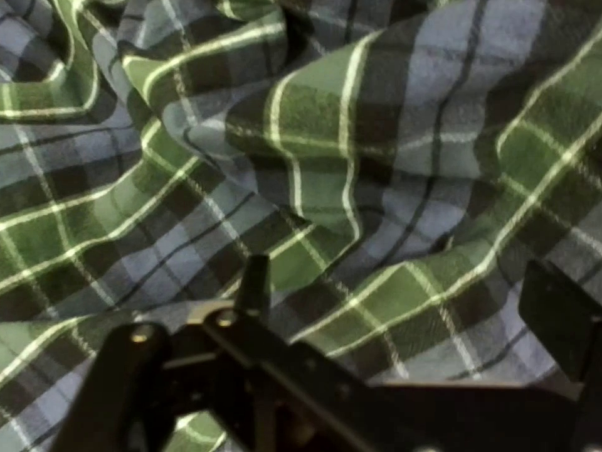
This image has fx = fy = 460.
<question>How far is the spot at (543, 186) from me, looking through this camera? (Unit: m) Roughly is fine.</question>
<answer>about 0.20 metres</answer>
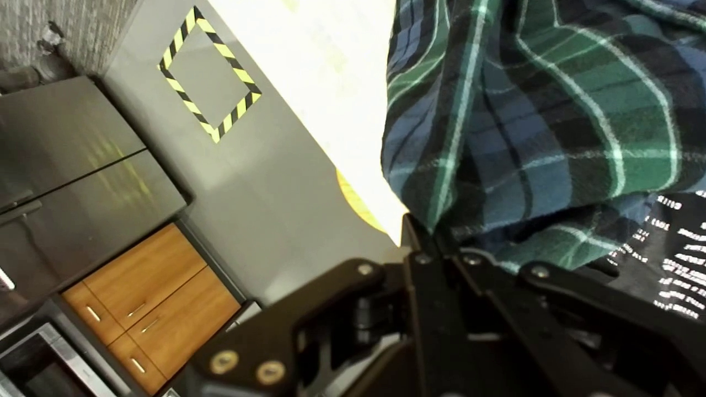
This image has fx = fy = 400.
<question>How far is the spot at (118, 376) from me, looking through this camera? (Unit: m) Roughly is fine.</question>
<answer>about 2.04 metres</answer>
